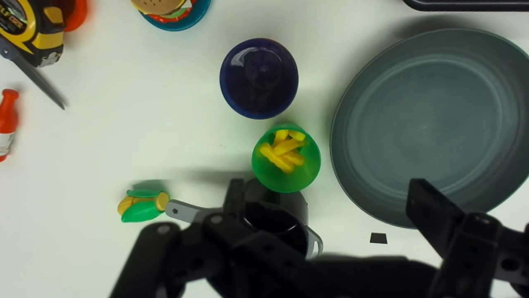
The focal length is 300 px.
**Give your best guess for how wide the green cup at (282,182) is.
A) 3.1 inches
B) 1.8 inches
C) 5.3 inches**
A

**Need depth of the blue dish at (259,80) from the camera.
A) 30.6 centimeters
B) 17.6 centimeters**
A

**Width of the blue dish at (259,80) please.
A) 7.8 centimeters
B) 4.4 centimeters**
A

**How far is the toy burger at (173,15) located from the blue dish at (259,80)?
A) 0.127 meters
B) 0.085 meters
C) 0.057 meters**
A

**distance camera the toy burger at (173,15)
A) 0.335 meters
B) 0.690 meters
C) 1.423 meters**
A

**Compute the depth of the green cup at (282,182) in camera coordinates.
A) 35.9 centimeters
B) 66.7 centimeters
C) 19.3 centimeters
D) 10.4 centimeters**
A

